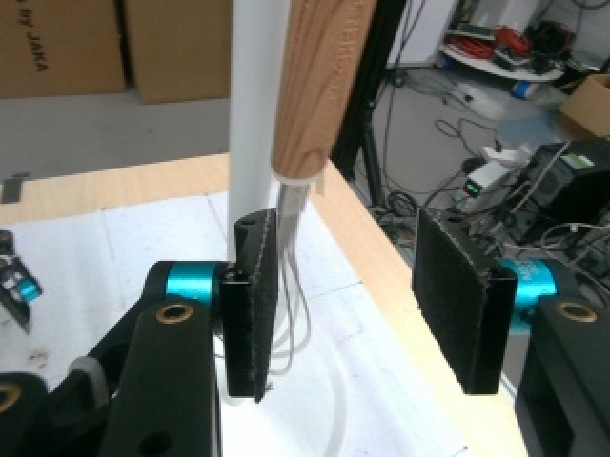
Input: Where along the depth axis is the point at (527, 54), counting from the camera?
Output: 2.36 meters
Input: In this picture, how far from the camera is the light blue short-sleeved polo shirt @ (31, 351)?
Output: No light blue short-sleeved polo shirt visible
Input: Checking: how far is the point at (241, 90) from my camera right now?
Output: 0.14 meters
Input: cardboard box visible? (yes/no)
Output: Yes
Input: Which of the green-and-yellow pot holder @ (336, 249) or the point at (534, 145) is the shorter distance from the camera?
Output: Not in view
